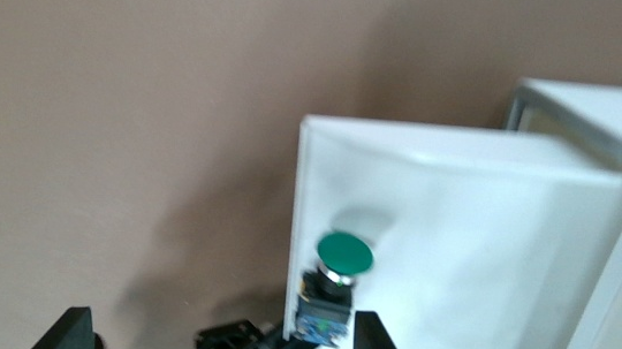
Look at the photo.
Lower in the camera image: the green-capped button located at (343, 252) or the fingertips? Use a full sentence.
In the camera image, the fingertips appear lower than the green-capped button located at (343, 252).
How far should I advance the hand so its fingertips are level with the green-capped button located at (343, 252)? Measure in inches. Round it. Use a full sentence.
Along where the gripper points, the separation between its tips and the green-capped button located at (343, 252) is 5 in.
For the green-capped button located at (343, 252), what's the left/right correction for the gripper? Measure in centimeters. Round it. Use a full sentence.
Relative to the jaws, the side-to-side position of the green-capped button located at (343, 252) is 7 cm right.
